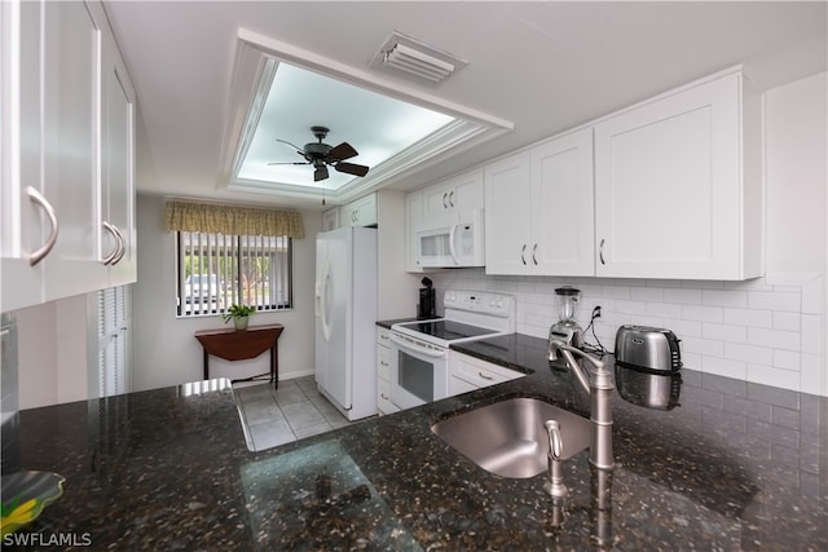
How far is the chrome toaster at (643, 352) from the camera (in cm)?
168.6
